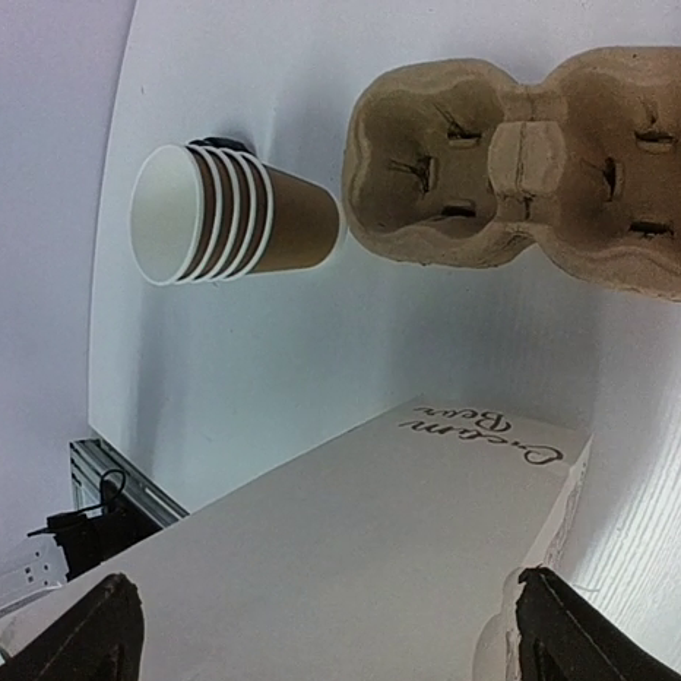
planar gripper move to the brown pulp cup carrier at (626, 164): right: 14.3 cm, then up: 7.9 cm
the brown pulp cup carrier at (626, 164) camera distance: 20.0 cm
